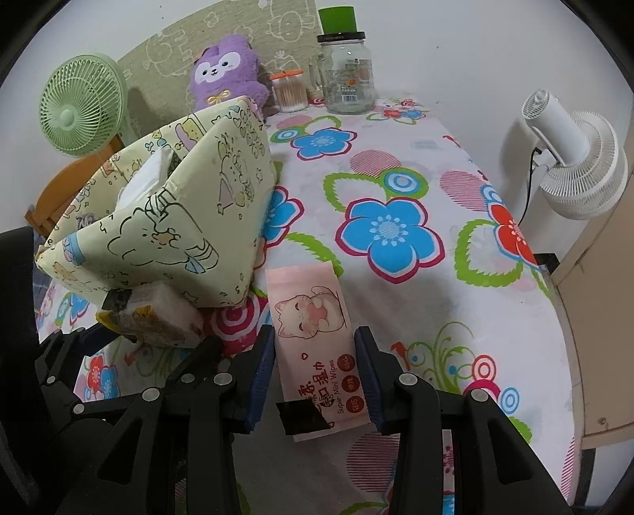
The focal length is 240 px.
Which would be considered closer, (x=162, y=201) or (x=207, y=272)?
(x=162, y=201)

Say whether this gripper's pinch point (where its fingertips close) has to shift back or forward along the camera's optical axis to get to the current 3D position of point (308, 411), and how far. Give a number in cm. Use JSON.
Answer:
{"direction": "back", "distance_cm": 3.0}

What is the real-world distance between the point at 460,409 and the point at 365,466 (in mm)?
66

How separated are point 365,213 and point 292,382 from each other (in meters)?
0.140

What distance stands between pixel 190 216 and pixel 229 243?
38 mm

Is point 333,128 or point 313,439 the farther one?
point 333,128

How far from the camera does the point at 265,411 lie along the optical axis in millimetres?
119

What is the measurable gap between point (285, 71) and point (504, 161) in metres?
0.591

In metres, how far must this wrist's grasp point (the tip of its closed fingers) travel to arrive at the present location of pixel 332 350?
0.018

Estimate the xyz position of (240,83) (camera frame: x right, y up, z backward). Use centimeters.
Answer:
(-12.2, 30.9, -29.9)

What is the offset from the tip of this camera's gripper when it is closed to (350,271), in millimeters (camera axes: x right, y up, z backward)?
(22, 37, -33)

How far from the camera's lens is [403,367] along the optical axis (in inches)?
4.74

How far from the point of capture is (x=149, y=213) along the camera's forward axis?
0.276 ft

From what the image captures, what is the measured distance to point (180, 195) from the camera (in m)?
0.089

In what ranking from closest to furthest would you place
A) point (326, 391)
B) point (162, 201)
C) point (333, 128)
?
point (162, 201) → point (326, 391) → point (333, 128)

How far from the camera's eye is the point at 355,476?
91mm

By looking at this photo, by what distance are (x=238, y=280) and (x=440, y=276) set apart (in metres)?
0.130

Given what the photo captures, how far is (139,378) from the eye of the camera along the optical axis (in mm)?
139

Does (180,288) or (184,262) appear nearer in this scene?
(184,262)

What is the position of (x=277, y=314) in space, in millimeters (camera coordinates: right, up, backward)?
(-19, -22, -122)

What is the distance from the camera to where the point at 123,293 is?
12.5 cm

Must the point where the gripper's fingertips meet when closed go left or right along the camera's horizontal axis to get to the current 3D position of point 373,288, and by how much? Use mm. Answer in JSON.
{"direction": "right", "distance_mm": 36}

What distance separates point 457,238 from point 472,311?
0.061 metres

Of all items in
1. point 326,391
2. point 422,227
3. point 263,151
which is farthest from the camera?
point 263,151

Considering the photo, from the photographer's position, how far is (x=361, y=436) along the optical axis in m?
0.104

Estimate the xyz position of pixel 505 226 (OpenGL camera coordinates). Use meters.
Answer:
(0.163, 0.038, -0.160)

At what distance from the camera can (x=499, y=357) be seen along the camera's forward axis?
4.28 inches
